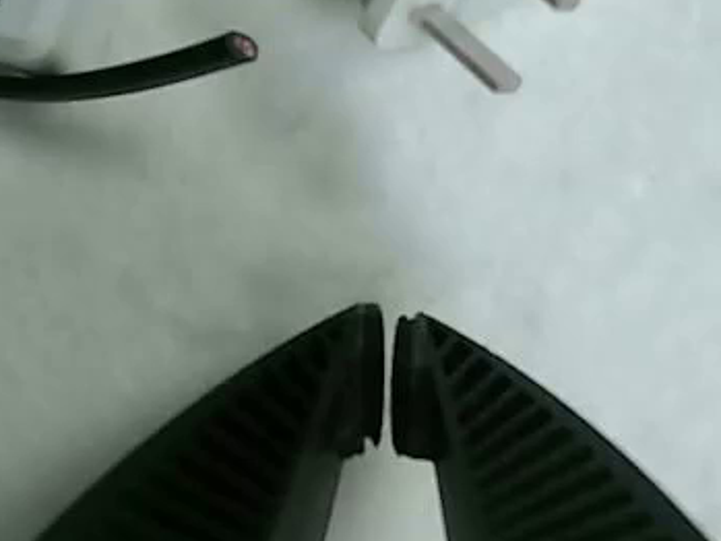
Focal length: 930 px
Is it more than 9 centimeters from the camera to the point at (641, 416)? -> yes
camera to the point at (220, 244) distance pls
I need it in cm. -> Estimated at 13.6 centimeters.
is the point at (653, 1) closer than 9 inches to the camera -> yes
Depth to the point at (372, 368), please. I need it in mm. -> Maybe 125 millimeters.
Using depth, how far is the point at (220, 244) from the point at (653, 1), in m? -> My estimate is 0.073 meters.
